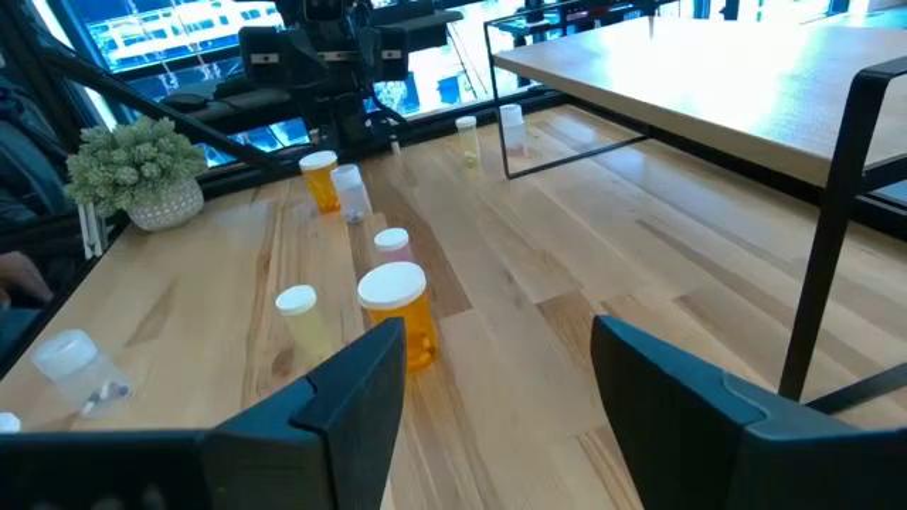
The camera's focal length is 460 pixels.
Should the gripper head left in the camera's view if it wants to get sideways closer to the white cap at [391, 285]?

yes

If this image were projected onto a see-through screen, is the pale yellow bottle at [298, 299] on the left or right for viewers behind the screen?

right

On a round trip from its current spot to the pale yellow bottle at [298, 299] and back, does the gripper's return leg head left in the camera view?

no

